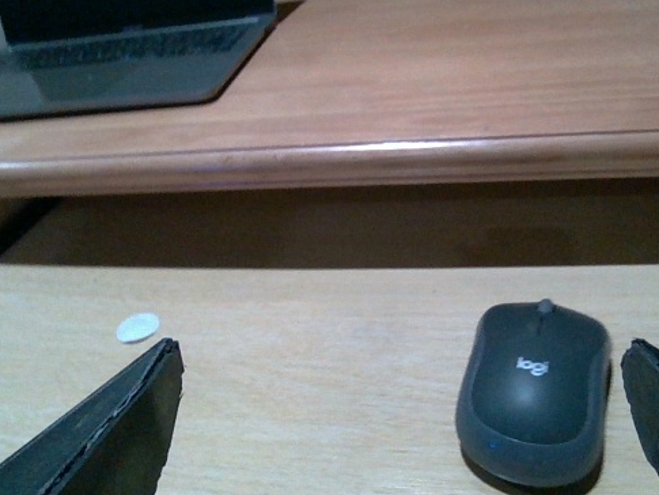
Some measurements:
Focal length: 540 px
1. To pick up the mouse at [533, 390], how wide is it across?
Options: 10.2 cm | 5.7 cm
5.7 cm
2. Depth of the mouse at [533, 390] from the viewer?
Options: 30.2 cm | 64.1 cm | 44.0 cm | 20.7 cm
20.7 cm
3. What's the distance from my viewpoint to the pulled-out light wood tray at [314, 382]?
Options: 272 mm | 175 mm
272 mm
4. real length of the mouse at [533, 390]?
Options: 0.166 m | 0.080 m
0.080 m
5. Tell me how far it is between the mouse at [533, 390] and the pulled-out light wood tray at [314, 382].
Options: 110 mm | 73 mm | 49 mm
110 mm
